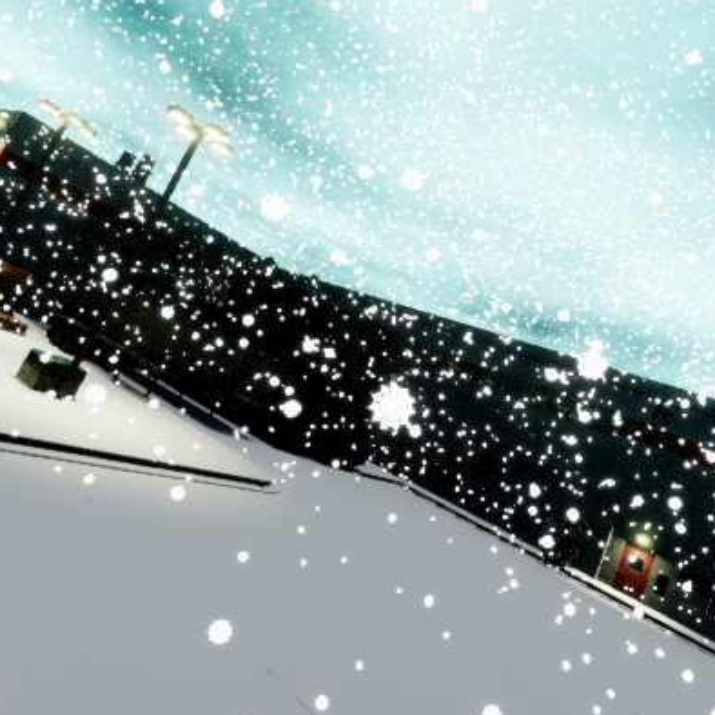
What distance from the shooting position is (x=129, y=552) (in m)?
11.1

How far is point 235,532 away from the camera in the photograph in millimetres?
14622

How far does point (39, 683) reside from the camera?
22.9 ft

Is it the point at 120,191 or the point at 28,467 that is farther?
the point at 120,191

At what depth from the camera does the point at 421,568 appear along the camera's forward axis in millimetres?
18626

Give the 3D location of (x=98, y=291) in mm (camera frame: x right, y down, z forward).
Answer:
(-15596, -4249, 37072)

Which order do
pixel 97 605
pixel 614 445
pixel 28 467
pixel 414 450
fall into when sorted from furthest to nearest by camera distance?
1. pixel 414 450
2. pixel 614 445
3. pixel 28 467
4. pixel 97 605

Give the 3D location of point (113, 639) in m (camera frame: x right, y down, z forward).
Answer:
(-3.11, 3.62, 8.32)

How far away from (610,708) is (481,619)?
11.9 ft

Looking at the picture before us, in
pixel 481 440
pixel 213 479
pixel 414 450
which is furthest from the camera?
pixel 414 450

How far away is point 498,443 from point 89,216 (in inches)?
1193

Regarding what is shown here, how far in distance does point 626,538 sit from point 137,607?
89.9ft

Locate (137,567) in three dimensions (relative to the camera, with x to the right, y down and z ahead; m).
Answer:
(-3.67, 3.50, 10.70)

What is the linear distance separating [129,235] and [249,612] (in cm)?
3643

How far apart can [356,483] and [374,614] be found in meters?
16.6

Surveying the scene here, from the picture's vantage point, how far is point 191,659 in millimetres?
8591

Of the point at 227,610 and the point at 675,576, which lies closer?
the point at 227,610

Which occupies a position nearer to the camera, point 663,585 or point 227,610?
point 227,610

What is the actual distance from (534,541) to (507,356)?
11042 mm

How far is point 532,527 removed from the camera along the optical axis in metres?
33.2

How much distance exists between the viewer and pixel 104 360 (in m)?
31.2

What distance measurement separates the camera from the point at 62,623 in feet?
27.0

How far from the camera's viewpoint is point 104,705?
704cm
